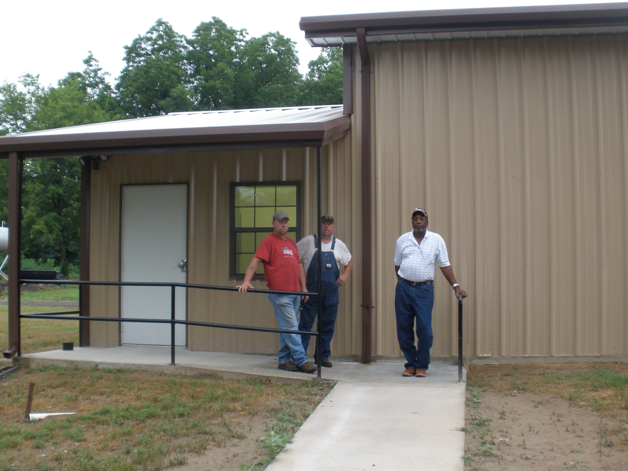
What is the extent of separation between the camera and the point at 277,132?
5797 mm

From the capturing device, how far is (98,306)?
304 inches

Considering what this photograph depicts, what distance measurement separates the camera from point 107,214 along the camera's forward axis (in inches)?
304

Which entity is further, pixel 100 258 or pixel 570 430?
pixel 100 258

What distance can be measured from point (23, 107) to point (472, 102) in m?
31.4

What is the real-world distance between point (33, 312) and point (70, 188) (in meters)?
17.3

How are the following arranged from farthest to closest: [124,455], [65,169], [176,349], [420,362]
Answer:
[65,169] > [176,349] > [420,362] > [124,455]

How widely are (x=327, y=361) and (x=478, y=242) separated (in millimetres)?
2184

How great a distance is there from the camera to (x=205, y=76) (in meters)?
35.2

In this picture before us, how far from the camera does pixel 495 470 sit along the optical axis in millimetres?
3506

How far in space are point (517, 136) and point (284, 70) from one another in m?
31.0

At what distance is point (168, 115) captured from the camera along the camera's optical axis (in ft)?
32.4

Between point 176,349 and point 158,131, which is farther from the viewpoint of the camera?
point 176,349

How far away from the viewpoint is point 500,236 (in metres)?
6.55

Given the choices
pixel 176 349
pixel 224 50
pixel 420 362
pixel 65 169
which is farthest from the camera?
pixel 224 50

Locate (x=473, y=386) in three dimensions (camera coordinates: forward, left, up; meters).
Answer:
(5.52, -1.55, -1.46)

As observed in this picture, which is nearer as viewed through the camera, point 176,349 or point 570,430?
point 570,430

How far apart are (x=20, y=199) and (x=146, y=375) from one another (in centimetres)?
256

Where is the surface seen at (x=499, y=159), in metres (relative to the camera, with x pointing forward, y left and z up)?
(6.60, -2.14, 0.88)

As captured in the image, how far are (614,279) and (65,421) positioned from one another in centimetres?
577

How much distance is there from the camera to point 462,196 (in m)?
6.61

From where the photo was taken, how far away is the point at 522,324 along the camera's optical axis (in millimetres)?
6520

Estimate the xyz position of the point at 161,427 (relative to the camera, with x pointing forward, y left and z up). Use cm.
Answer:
(433, 115, -146)
